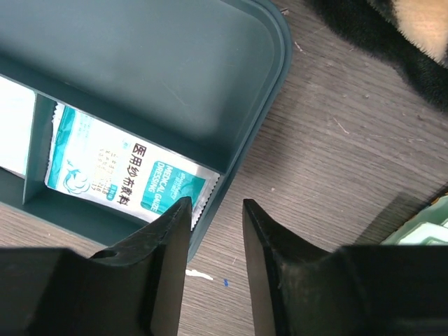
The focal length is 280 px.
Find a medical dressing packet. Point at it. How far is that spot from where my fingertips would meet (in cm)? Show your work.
Where the fingertips would meet: pixel (216, 204), depth ≈ 14.9 cm
Medical dressing packet: pixel (101, 164), depth ≈ 16.5 cm
Ahead = object depth - fingertip depth = 16.5 - 14.9 = 1.6 cm
Right of the fingertips ≈ -6.9 cm
Down from the fingertips ≈ -2.2 cm
Straight-line distance = √(ahead² + right² + down²) = √(1.6² + (-6.9)² + (-2.2)²) = 7.4 cm
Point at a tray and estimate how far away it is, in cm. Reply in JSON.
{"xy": [185, 75], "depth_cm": 14.8}
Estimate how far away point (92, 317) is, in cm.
4.4
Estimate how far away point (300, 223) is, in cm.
17.8
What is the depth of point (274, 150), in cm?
16.1
